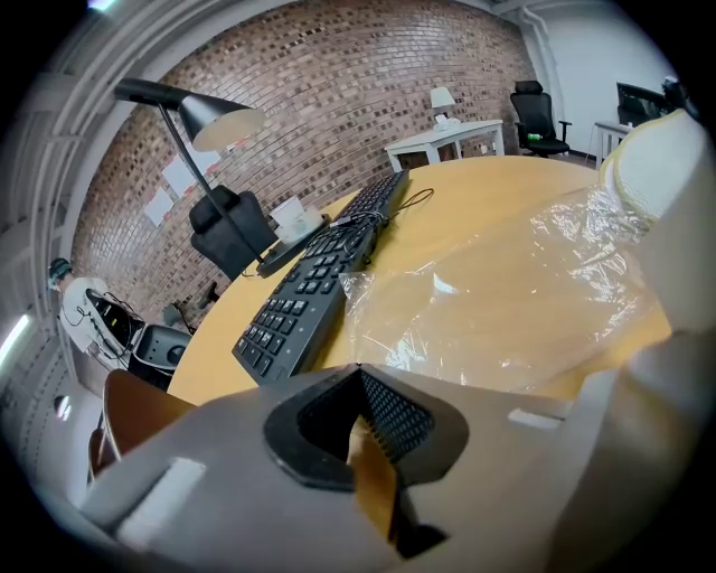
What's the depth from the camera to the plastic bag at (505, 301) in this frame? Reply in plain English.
The z-distance from the camera to the plastic bag at (505, 301) is 9.4 centimeters.

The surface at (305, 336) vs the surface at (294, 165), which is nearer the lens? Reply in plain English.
In the comparison between the surface at (305, 336) and the surface at (294, 165), the closer to the camera is the surface at (305, 336).

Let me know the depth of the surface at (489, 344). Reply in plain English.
The z-distance from the camera to the surface at (489, 344) is 8.5 centimeters.

